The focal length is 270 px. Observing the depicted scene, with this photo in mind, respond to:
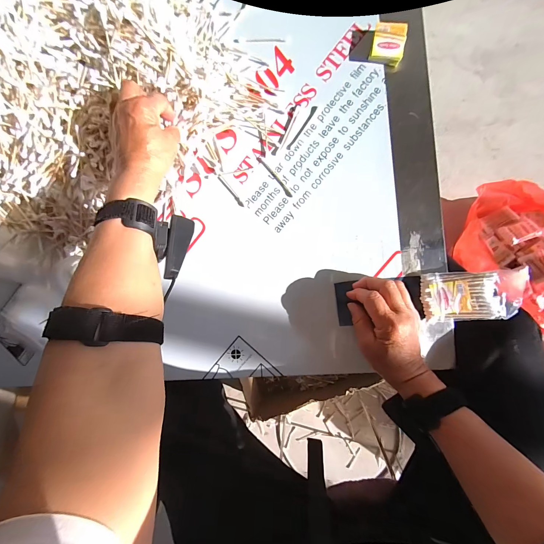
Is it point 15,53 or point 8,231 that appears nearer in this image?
point 15,53

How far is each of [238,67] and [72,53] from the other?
0.215 meters

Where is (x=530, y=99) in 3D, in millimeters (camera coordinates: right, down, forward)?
(738, -491, 774)

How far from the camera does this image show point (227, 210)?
39.1cm

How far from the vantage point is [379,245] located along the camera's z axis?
369 millimetres

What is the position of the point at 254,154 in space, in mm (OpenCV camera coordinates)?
(-26, -168, 389)

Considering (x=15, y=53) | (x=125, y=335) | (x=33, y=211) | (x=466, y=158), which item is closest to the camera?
(x=125, y=335)

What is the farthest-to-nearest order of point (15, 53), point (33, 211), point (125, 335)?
point (33, 211), point (15, 53), point (125, 335)

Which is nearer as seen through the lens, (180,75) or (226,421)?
(180,75)

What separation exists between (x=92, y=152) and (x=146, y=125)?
0.414 feet

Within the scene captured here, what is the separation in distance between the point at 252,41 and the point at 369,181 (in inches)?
10.39

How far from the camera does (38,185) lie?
0.373m

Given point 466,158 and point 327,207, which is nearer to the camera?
point 327,207

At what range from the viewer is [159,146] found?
0.309 m

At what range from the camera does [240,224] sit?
38.9cm

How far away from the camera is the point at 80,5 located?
32.3 centimetres

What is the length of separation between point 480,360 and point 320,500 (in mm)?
267

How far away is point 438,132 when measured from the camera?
80.6 cm

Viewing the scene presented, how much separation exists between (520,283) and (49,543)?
2.894 feet

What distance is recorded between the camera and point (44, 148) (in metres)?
0.362

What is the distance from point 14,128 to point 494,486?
67.7 cm

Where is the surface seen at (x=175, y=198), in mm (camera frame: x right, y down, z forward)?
(-140, -106, 394)

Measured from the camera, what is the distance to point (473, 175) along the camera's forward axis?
782 mm
